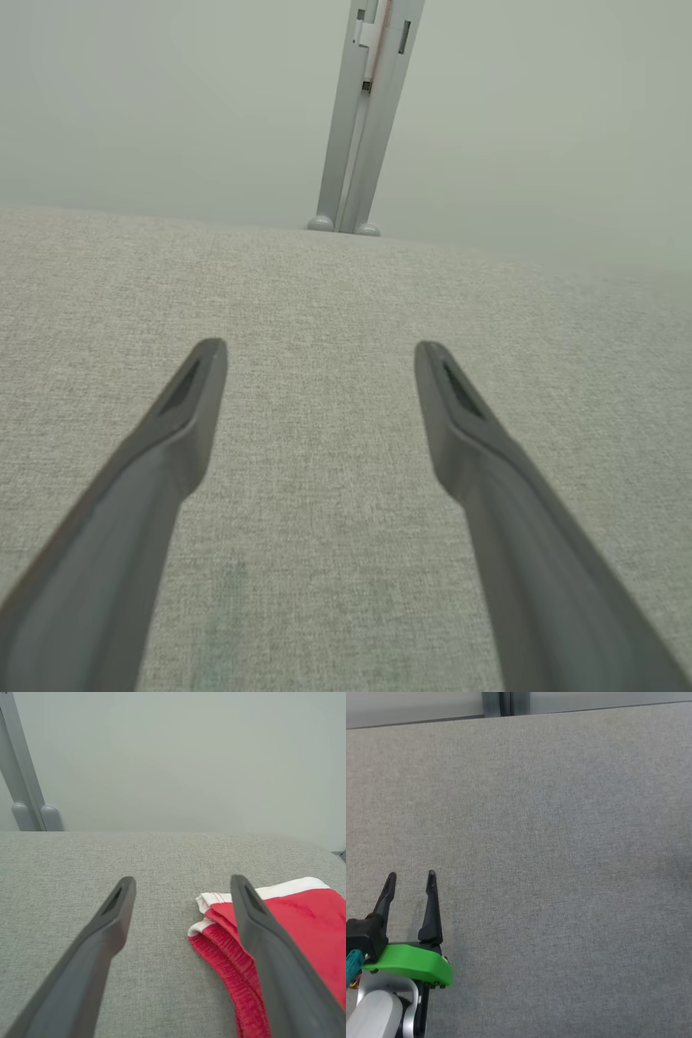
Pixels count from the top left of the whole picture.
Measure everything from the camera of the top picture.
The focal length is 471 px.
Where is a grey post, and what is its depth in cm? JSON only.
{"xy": [363, 116], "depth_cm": 62.4}
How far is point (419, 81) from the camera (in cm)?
59.6
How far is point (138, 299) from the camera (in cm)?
26.4
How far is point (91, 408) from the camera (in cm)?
19.8
